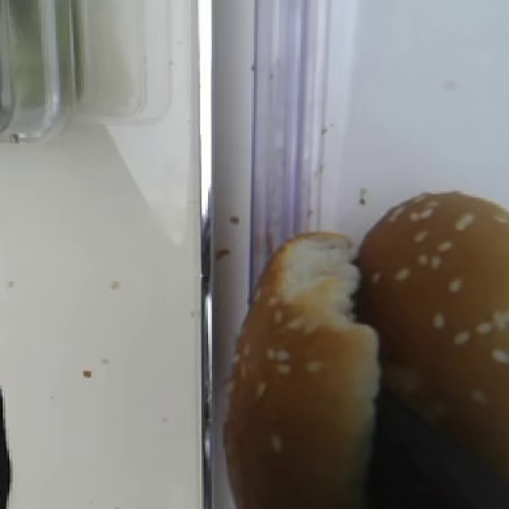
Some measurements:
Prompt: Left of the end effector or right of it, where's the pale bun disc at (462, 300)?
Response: right

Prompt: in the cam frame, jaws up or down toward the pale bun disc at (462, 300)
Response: up

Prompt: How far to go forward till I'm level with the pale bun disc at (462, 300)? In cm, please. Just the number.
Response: 0.6

